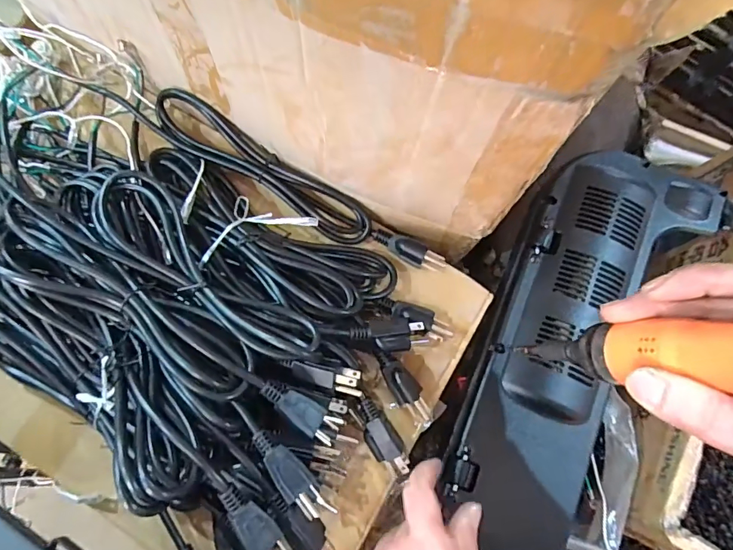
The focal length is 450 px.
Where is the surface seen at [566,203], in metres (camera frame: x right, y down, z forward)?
(0.197, -0.071, 0.469)

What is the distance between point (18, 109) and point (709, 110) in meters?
1.749

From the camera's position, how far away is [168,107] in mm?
451

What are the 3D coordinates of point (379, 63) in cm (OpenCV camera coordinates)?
(0.6, -11.5, 24.8)

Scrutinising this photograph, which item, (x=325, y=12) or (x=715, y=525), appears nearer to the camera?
(x=325, y=12)

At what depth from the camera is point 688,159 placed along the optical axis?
79.1 centimetres

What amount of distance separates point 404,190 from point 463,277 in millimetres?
109

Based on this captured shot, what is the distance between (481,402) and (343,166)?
24.5 cm

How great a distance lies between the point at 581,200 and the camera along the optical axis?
464mm

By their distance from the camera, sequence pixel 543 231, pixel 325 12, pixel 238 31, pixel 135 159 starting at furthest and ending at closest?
pixel 543 231 → pixel 135 159 → pixel 238 31 → pixel 325 12

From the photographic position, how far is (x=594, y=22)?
7.53 inches

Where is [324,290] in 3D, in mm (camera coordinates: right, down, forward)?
(-38, 14, 395)

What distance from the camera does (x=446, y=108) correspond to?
265mm

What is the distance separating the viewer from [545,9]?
191 mm

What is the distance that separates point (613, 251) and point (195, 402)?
0.403 metres

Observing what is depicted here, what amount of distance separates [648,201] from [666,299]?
264 mm

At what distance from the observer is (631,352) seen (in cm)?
27.2

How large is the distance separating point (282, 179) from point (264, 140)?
3.8 centimetres

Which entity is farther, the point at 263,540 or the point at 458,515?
the point at 458,515

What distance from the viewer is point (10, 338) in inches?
13.23

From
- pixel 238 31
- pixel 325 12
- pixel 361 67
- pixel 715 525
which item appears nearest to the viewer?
pixel 325 12

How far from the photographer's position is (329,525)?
37.2 cm

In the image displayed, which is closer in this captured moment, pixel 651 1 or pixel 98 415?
pixel 651 1
